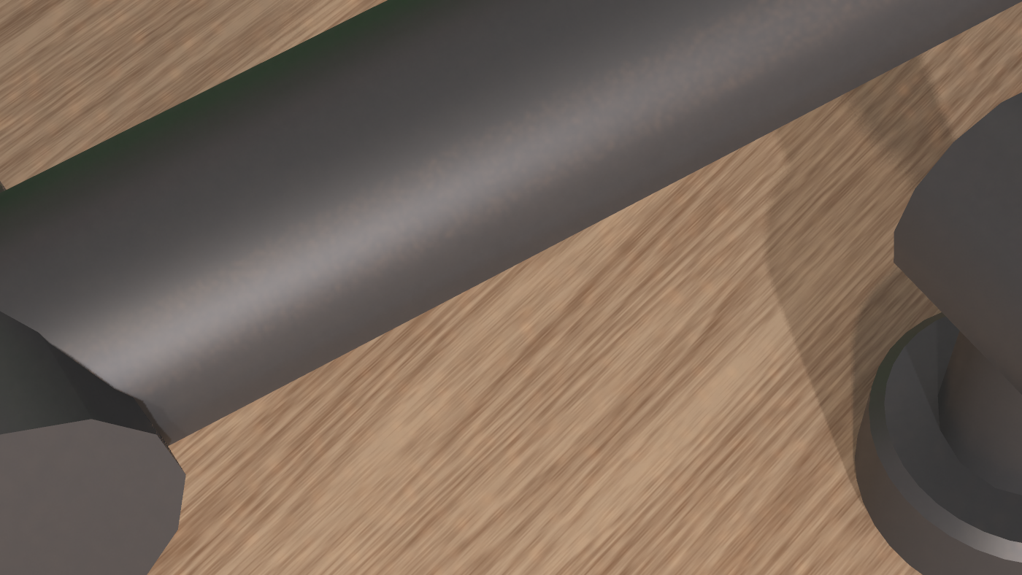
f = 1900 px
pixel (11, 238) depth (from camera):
32.9 cm
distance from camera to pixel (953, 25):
36.2 cm
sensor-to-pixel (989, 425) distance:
53.8 cm
